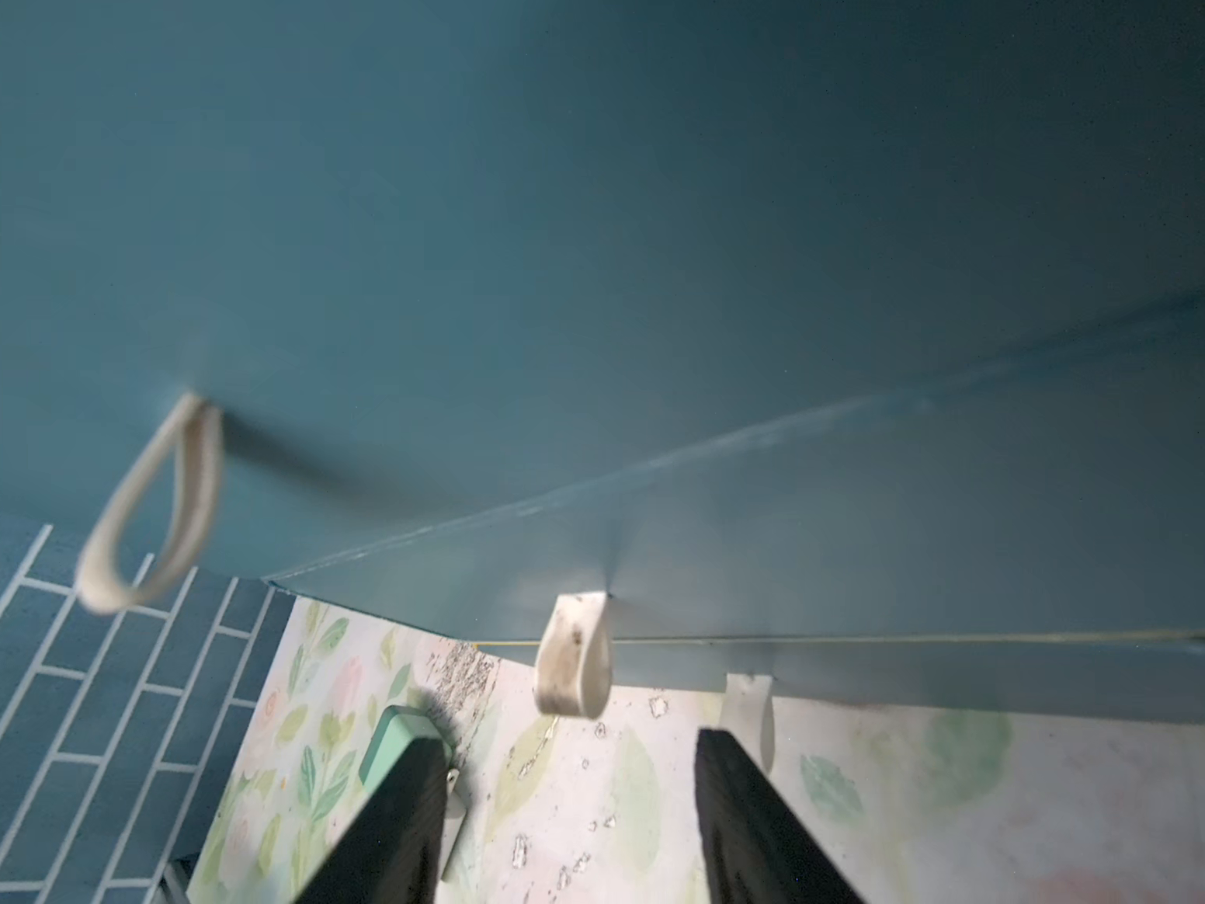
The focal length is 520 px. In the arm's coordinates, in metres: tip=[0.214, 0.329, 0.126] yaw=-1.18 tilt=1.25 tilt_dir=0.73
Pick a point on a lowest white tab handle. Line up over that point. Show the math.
Lowest white tab handle: pixel (571, 672)
Spot straight below the gripper: (820, 801)
Error right in the image: about 0.005 m, after correcting for the viewing angle (in raw pixels, the point is left of the landing spot)
Error up in the image: about 0.012 m
Image right, in the arm's axes = (cos(yaw), sin(yaw)) = (cos(-1.18), sin(-1.18)) = (0.381, -0.925)
Image up, in the arm's axes = (-sin(yaw), cos(yaw)) = (0.925, 0.381)
Move = error right * image right + error up * image up = 0.005 * (0.381, -0.925) + 0.012 * (0.925, 0.381) = (0.013, 0.000) m
New position = tip + move = (0.214, 0.329) + (0.013, 0.000) = (0.227, 0.329) m
Length of the move = sqrt(0.013^2 + 0.000^2) = 0.013 m
Already lined up (within 0.02 m)? 0.013 < 0.02, so yes
